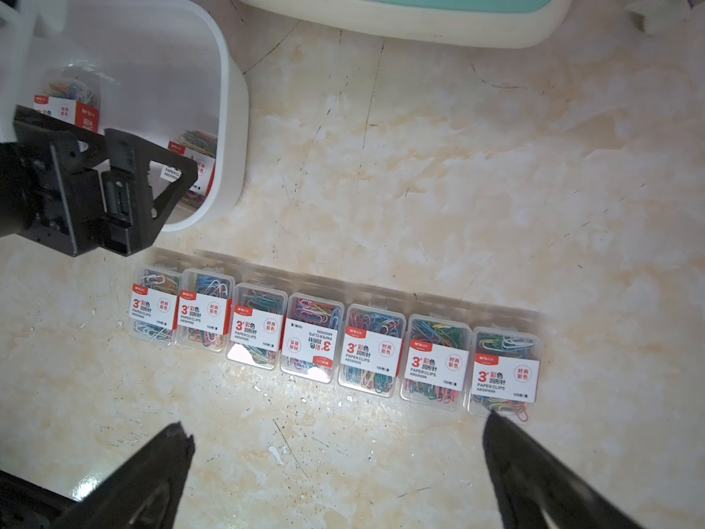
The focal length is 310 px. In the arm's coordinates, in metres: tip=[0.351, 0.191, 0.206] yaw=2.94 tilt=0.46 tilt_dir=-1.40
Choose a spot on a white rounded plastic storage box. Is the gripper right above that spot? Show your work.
White rounded plastic storage box: at (150, 46)
Where the gripper would land: (373, 319)
Error right in the image ≈ -0.206 m
Error up in the image ≈ 0.228 m
Image right, in the arm's axes = (cos(yaw), sin(yaw)) = (cos(2.94), sin(2.94)) = (-0.980, 0.200)
Image up, in the arm's axes = (-sin(yaw), cos(yaw)) = (-0.200, -0.980)
Move = error right · image right + error up · image up = -0.206 · (-0.980, 0.200) + 0.228 · (-0.200, -0.980) = (0.156, -0.265) m
Target = tip + move = (0.351, 0.191) + (0.156, -0.265) = (0.507, -0.074) m
Distance to move = √(0.156² + (-0.265)²) = 0.308 m
Lined up (within 0.02 m)? 0.308 ≥ 0.02, so no
